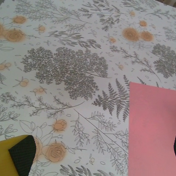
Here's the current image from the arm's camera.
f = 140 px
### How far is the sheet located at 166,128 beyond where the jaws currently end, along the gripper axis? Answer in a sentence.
Projected onto the approach axis, the distance from the fingertips to the sheet located at 166,128 comes to 13.9 centimetres.

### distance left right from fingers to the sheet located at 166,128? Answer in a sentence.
The side offset from the fingertips to the sheet located at 166,128 works out to 12.0 centimetres right.

